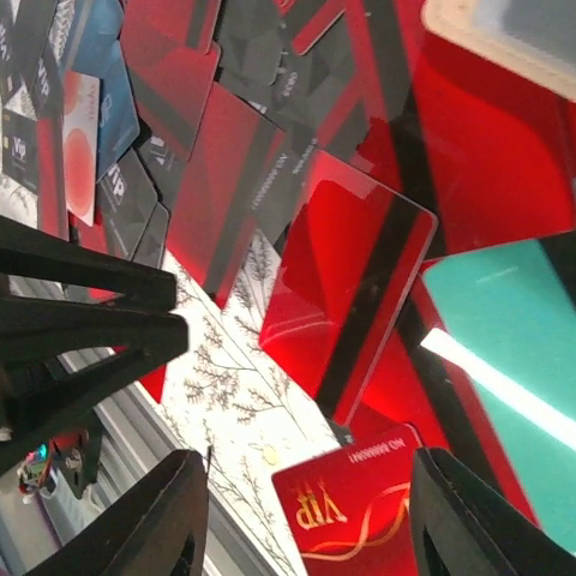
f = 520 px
Which way should the black card at [21, 167] slide to reach the farther side edge of the photo, left or right?
1. right
2. left

1

If the red credit card at [360, 233] is ranked as more distant from the camera than the black card at [21, 167], is that ranking correct or wrong?
1. wrong
2. correct

1

Measuring how far the red credit card at [360, 233] is from the black card at [21, 167], with the tape's end hooked on the red credit card at [360, 233], which way does the tape run across the photo: left or right?
1. left
2. right

1

Considering only the black card at [21, 167] and the red credit card at [360, 233], is the red credit card at [360, 233] in the foreground or the background?
1. the foreground
2. the background

1

